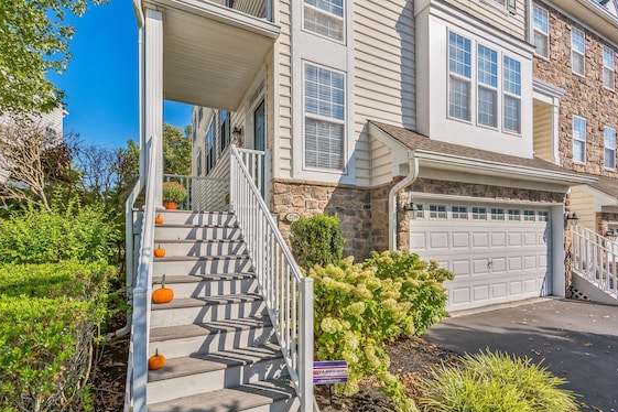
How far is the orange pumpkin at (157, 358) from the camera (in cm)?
242.8
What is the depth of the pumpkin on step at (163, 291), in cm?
295.1
